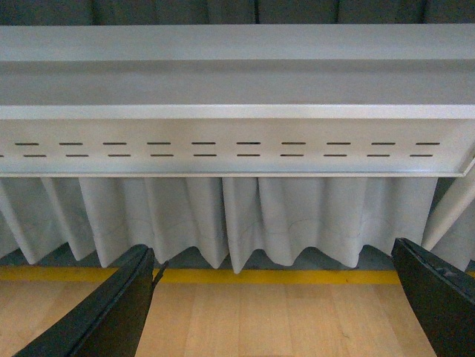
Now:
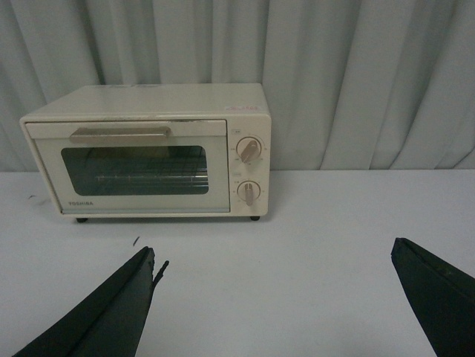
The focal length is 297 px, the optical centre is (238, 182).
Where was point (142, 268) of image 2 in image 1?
on the gripper
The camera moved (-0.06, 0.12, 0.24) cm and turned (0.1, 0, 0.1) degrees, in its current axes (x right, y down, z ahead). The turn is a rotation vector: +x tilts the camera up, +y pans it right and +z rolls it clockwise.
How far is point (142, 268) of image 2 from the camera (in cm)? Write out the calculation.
In image 1: it moves with the camera, so can't triangulate
Depth by eye: about 8.9 cm
